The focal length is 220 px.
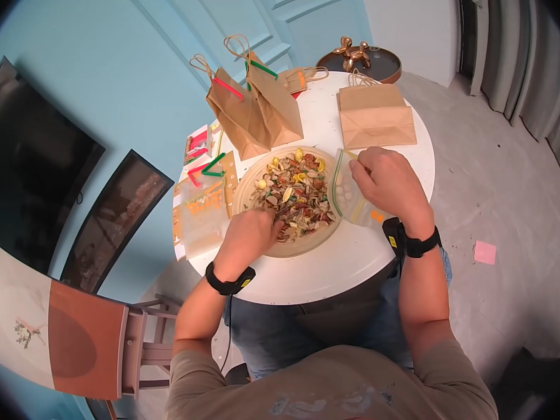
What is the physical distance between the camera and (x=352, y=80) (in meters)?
0.633

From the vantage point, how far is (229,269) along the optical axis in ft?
1.212

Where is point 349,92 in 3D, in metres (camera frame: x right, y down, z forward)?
(0.225, -0.378, 0.594)

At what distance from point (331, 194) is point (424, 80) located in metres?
1.737

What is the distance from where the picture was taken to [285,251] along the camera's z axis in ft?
1.541

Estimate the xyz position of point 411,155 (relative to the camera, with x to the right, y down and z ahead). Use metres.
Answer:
(0.335, -0.136, 0.462)

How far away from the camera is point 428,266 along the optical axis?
10.60 inches

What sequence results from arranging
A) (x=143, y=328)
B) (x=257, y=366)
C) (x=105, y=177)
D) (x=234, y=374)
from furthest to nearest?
(x=105, y=177) > (x=143, y=328) > (x=234, y=374) > (x=257, y=366)

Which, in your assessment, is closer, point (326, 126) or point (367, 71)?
point (326, 126)

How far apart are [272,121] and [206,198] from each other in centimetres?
31.9

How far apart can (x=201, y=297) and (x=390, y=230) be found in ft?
1.184

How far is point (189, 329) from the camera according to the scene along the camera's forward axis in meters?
0.360

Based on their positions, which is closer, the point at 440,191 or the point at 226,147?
the point at 226,147

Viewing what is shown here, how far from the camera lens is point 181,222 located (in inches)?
26.55

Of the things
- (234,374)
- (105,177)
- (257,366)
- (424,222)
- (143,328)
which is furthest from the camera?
(105,177)

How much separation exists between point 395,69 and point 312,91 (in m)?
0.671

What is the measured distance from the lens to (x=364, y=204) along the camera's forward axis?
1.055 feet

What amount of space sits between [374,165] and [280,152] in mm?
349

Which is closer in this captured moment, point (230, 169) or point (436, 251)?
point (436, 251)

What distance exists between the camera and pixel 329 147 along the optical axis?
58.0cm

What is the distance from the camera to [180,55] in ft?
2.411

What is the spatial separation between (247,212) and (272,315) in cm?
30.6

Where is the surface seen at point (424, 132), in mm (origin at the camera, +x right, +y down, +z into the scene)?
(410, -215, 477)
